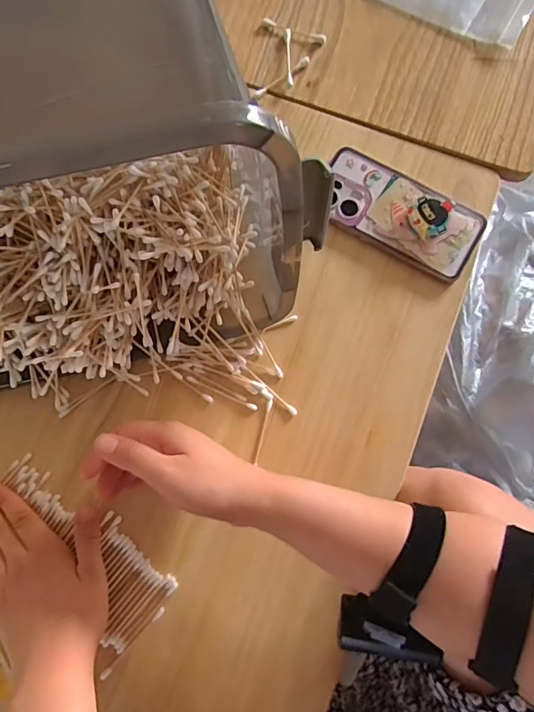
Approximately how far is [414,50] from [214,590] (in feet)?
1.899

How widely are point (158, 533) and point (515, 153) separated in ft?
1.667

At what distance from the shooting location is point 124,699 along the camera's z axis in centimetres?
37.9

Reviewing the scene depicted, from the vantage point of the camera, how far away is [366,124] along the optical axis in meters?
0.479

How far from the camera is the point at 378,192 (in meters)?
0.453

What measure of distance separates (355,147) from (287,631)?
46.4 cm

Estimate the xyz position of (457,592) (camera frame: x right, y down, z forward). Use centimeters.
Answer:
(11.2, 13.8, 26.7)

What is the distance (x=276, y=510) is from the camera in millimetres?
307

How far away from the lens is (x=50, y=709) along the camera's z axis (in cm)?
30.6

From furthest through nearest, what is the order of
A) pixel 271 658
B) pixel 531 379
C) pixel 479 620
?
pixel 531 379, pixel 271 658, pixel 479 620

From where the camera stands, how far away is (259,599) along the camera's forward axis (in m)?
0.392

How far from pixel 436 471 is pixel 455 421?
0.355 m

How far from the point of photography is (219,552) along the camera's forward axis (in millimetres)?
401

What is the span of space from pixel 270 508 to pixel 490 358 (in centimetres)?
59.7

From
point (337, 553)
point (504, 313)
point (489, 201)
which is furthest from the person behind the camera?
point (504, 313)

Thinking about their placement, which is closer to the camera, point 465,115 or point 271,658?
point 271,658

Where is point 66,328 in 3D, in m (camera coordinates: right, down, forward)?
(-0.168, -0.023, 0.383)

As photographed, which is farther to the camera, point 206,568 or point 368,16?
point 368,16

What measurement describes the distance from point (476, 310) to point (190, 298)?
1.909 feet

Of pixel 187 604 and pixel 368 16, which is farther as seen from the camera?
pixel 368 16

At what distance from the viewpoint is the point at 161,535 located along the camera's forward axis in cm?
40.2

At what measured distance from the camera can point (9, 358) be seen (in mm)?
406

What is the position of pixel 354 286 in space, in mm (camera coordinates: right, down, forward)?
(85, -67, 444)
